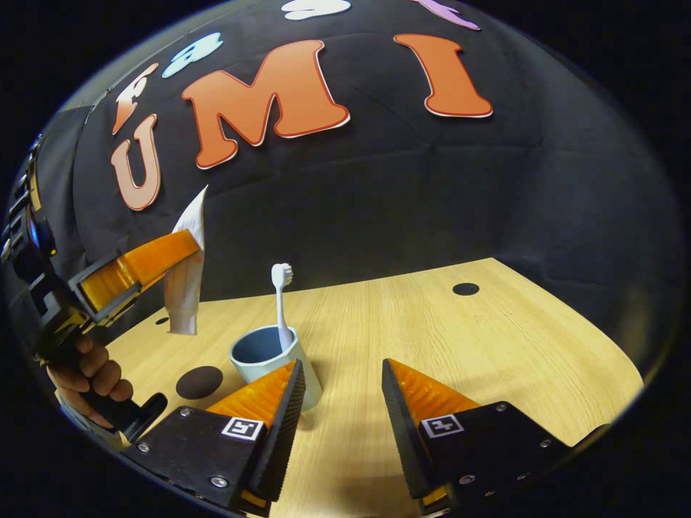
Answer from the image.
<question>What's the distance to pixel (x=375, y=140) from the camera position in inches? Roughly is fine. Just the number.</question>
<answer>17</answer>
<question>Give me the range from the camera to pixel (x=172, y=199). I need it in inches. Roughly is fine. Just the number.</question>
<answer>20</answer>
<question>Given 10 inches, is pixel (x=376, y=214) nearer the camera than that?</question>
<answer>No.</answer>
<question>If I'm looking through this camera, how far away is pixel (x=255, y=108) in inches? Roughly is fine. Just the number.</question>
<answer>16</answer>
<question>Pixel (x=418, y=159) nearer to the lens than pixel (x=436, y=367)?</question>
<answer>No.</answer>
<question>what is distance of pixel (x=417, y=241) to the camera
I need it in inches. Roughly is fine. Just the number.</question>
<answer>20</answer>
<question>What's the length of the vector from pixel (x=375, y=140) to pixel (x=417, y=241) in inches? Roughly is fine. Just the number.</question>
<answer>10</answer>
